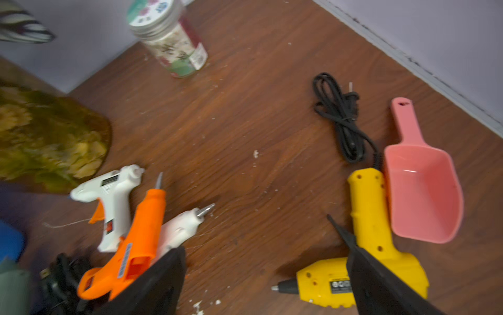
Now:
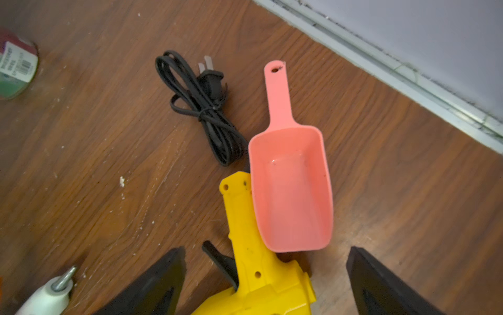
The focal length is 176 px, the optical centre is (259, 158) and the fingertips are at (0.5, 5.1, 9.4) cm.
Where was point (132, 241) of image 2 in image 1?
[256, 200]
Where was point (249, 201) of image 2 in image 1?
[379, 191]
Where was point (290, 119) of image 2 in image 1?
[421, 141]
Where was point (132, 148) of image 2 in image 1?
[268, 132]
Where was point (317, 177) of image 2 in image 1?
[443, 187]
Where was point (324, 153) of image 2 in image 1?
[453, 170]
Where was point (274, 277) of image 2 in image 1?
[395, 254]
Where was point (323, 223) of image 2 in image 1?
[446, 223]
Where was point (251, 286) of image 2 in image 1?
[373, 256]
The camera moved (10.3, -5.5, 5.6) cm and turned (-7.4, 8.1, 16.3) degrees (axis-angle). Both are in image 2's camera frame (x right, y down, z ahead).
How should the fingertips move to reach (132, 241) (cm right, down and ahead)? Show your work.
Same point in image 1: (256, 200)
Lens distortion: small
Without the rotation = (256, 200) rotated by (7.4, -8.1, -16.3) degrees = (240, 180)
Shift in x = 240 - 132 = 108 px
Pixels from centre = 240 - 259 = -19 px
Depth = (focal length * move right - pixels from centre * move ahead) / shift = (176 * 10.3 - (-19) * 5.6) / 108 = (1812.8 - (-106.4)) / 108 = 1919.2 / 108 = 17.8 cm
Right of the camera ~ -13.0 cm
Down from the camera ~ 7.8 cm
From the fingertips = (right, down, depth) - fingertips = (-13.0, 7.8, 17.8) - (0.5, 5.1, 9.4) = (-13.5, 2.7, 8.4) cm
Between the fingers? no
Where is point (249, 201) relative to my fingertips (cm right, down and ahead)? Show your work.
Same point in image 1: (379, 191)
Lens distortion: small
Without the rotation = (379, 191) rotated by (7.4, -8.1, -16.3) degrees = (346, 138)
Shift in x = 346 - 249 = 97 px
Pixels from centre = 346 - 259 = 87 px
Depth = (focal length * move right - pixels from centre * move ahead) / shift = (176 * 10.3 - 87 * 5.6) / 97 = (1812.8 - 487.2) / 97 = 1325.6 / 97 = 13.7 cm
Right of the camera ~ -0.8 cm
Down from the camera ~ 3.1 cm
From the fingertips = (right, down, depth) - fingertips = (-0.8, 3.1, 13.7) - (0.5, 5.1, 9.4) = (-1.3, -2.0, 4.3) cm
Between the fingers? no
